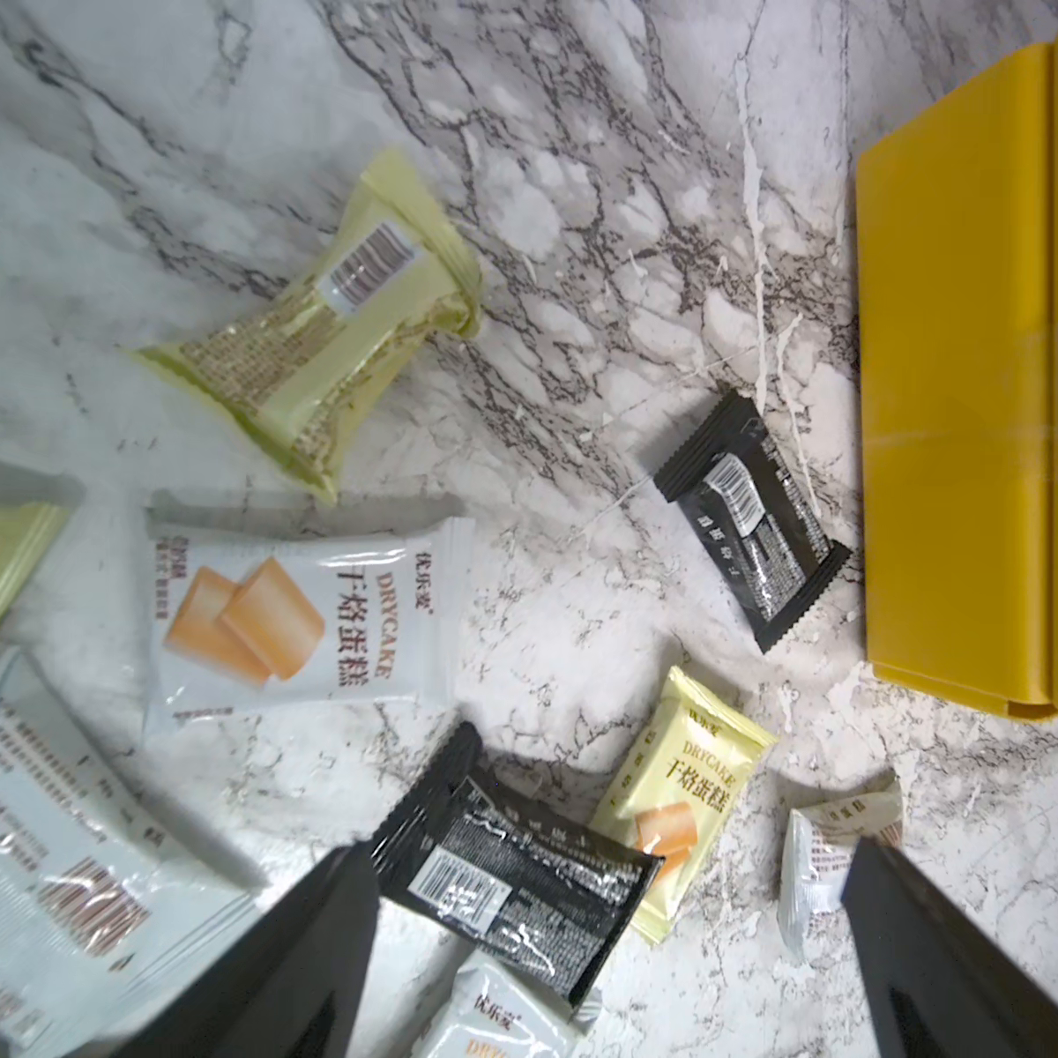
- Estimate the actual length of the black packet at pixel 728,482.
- 7.9 cm
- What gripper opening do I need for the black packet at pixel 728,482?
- 3.9 cm
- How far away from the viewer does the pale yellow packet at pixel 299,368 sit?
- 14.1 cm
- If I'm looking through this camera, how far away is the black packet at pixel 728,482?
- 20.1 cm
